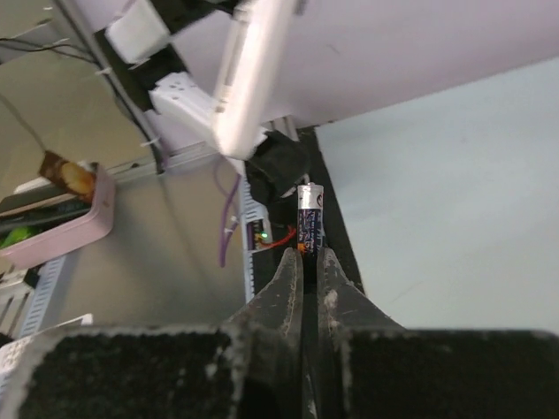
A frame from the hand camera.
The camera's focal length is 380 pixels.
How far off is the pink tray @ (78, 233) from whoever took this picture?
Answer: 713 mm
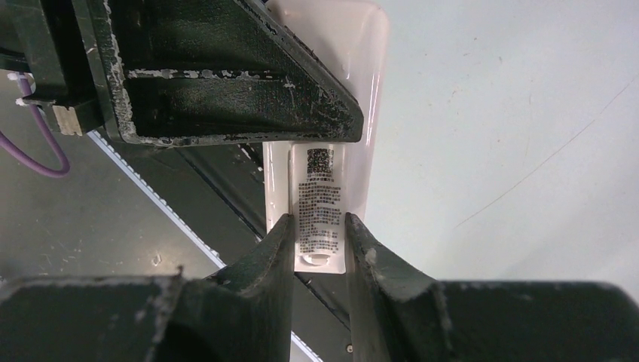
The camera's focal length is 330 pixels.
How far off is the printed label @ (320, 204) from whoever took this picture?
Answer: 146 mm
